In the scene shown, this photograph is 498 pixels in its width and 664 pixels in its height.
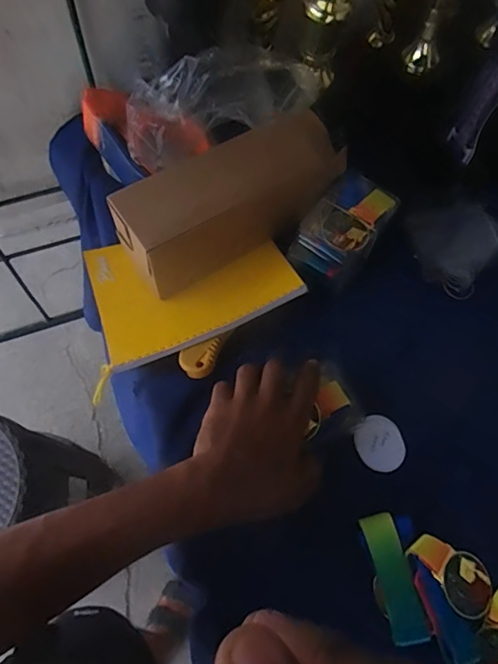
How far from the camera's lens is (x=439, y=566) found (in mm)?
398

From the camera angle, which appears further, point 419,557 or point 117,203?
point 117,203

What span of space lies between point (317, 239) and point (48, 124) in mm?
412

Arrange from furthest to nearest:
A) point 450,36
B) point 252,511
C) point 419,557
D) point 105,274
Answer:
1. point 450,36
2. point 105,274
3. point 419,557
4. point 252,511

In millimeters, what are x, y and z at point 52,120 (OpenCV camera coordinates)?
(-261, -281, 637)

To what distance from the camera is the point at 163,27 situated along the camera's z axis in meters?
0.502

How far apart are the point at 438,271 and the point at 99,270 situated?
0.366m

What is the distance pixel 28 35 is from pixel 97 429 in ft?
3.490

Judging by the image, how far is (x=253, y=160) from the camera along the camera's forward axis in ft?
1.541

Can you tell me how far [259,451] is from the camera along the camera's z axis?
0.376m

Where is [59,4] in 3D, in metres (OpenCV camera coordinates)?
(-0.205, -0.354, 0.517)

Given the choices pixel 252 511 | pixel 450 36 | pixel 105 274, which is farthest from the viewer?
pixel 450 36

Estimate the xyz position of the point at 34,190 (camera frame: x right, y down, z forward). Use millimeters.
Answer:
(-325, -215, 727)

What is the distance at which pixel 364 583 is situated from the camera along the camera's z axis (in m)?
0.400

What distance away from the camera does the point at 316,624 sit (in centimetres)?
38.2

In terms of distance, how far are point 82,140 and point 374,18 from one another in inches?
15.38

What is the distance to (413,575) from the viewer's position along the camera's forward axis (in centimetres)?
39.7

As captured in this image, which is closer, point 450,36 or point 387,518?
point 387,518

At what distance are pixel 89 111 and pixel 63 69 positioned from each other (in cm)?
14.3

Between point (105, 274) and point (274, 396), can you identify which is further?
point (105, 274)

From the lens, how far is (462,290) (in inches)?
20.57

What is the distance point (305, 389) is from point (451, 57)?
1.517 ft

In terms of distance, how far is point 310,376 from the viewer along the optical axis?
0.438 m
